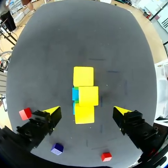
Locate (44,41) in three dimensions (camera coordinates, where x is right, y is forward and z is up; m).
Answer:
(-0.146, 0.204, 0.150)

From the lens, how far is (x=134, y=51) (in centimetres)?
22.4

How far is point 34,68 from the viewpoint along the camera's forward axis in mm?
195

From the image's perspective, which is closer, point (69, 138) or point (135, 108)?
point (69, 138)

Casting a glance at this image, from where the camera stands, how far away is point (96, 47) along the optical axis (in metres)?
0.213

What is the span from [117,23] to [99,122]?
423 millimetres

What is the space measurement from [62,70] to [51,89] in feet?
0.205

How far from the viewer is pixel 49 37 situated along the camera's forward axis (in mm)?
207

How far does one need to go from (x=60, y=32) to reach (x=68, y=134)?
0.337 m

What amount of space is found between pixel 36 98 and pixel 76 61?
0.542 feet

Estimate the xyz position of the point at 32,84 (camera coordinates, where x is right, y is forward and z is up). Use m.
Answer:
(-0.160, 0.190, -0.004)

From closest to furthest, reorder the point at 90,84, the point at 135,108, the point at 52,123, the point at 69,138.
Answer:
the point at 52,123
the point at 90,84
the point at 69,138
the point at 135,108

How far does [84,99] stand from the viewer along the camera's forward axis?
110 mm

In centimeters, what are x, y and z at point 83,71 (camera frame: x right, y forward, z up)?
(0.0, 11.3, 1.9)

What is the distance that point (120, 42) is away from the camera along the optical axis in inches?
8.75

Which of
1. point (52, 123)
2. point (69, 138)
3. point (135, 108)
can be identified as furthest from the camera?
point (135, 108)

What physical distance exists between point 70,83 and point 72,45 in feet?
0.384

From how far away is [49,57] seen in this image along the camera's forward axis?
7.90 inches

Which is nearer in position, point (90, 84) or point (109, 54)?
point (90, 84)

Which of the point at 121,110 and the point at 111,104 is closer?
the point at 121,110

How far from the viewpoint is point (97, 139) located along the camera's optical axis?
0.619 ft

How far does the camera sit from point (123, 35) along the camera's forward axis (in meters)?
0.228

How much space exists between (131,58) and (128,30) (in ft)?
0.532
